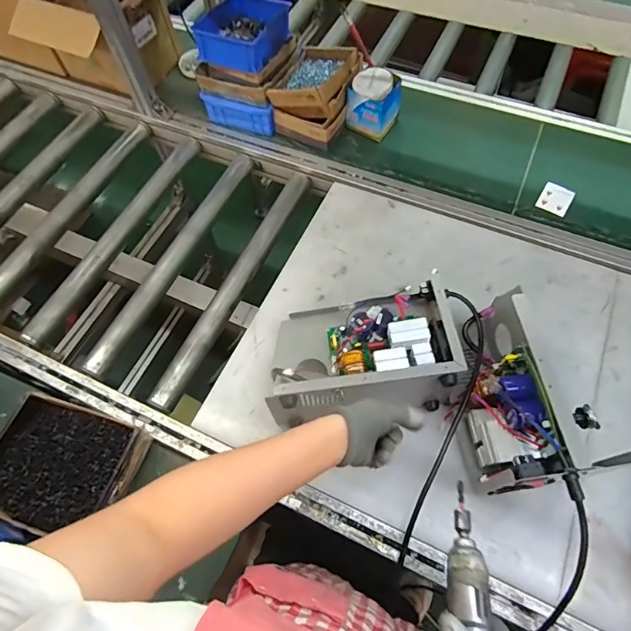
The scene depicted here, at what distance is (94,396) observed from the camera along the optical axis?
2.469ft

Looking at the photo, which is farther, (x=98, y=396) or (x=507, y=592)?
(x=98, y=396)

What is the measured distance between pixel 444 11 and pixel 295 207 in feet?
1.509

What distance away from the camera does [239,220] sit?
1643 mm

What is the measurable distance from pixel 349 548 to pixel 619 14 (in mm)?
1283

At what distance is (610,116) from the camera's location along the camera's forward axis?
1.060 metres

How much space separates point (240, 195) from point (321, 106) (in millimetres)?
784

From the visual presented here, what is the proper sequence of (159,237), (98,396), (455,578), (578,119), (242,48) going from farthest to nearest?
(159,237) > (578,119) > (242,48) > (98,396) > (455,578)

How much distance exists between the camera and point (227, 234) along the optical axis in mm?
1620

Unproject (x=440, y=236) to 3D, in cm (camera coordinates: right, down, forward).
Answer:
(24.9, -15.8, 87.4)

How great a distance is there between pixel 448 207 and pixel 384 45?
611mm

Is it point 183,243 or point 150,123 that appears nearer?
point 183,243

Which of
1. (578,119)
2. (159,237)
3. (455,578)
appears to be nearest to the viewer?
(455,578)

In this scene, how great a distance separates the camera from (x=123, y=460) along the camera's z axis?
2.094ft

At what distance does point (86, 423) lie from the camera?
26.76 inches

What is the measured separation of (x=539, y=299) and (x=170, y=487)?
70.3 cm

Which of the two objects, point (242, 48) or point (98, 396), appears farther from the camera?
point (242, 48)

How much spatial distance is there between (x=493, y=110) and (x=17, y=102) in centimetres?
126.7

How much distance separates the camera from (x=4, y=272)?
2.936 ft

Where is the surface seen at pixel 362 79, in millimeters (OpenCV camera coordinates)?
(100, -508, 940)

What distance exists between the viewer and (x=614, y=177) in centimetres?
93.4

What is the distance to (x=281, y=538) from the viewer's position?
1224 millimetres

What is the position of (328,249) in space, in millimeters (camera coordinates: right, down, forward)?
(28, -135, 893)
